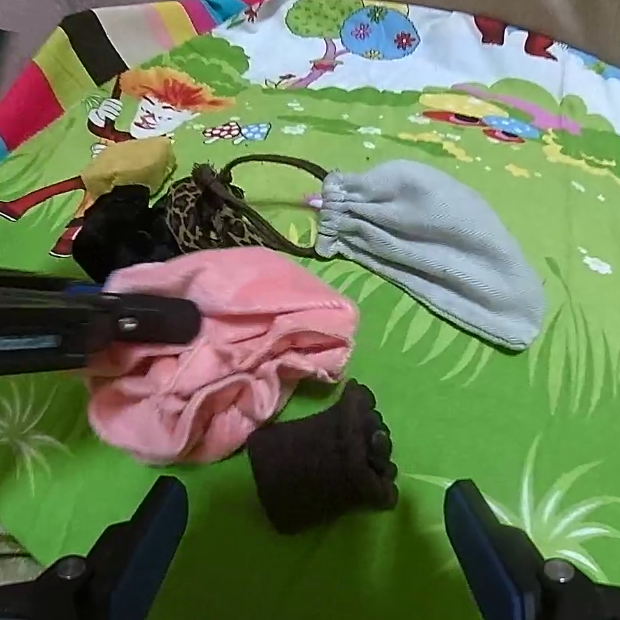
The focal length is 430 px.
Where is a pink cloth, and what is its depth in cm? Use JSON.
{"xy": [227, 367], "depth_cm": 16.2}
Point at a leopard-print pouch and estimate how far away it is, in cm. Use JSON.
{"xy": [207, 212], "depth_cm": 22.5}
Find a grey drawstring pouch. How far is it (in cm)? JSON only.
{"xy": [436, 248], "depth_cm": 20.3}
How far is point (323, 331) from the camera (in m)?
0.170
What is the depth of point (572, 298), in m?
0.211
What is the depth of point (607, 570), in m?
0.137
